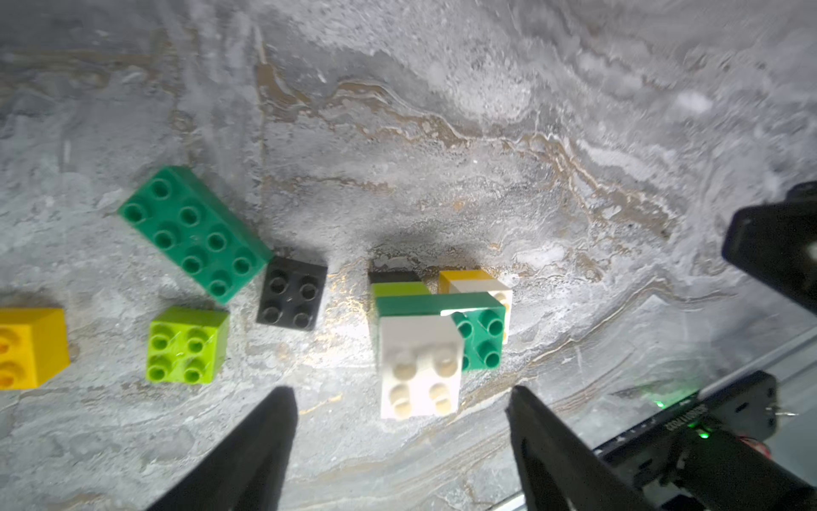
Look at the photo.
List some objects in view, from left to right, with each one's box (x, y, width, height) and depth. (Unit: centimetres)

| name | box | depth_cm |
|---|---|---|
| green toy brick | [118, 167, 155, 137] | 13.9 |
| green toy brick | [146, 307, 83, 77] | 15.0 |
| black toy brick | [257, 257, 70, 73] | 15.7 |
| black toy brick | [368, 270, 53, 15] | 17.7 |
| green toy brick | [375, 292, 131, 79] | 14.0 |
| white toy brick | [379, 316, 85, 104] | 10.9 |
| yellow toy brick | [438, 270, 75, 74] | 17.3 |
| white toy brick | [450, 279, 63, 65] | 16.1 |

